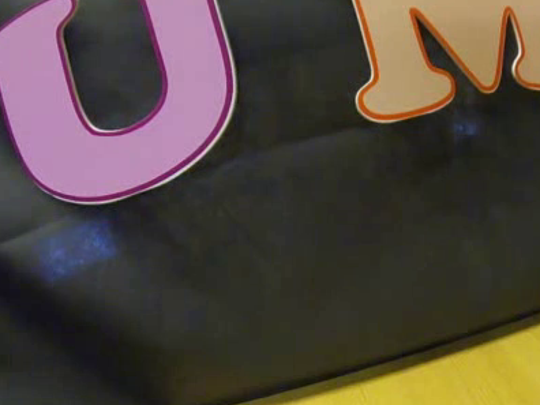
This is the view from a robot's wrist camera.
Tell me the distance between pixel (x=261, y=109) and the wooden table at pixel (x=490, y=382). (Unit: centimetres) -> Approximately 41.6 cm
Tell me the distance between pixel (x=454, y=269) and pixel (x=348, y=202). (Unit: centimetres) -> Approximately 16.0 cm
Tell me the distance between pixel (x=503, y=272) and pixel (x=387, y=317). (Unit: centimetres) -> Approximately 16.0 cm
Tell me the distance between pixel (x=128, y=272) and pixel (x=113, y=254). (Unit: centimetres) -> Approximately 2.9 cm
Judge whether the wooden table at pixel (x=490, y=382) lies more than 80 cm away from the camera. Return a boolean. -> False
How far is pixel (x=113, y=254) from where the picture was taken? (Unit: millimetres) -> Approximately 477 mm
